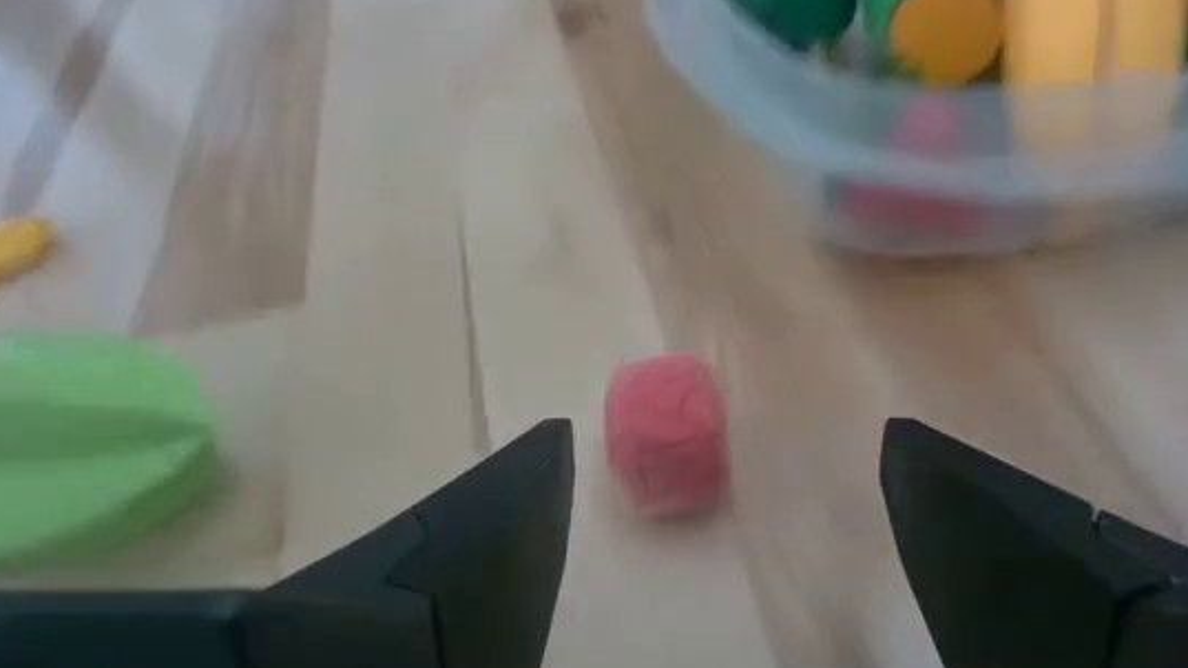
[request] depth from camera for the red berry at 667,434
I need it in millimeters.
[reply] 126 millimeters.
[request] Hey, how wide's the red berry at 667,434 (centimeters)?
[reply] 2.1 centimeters.
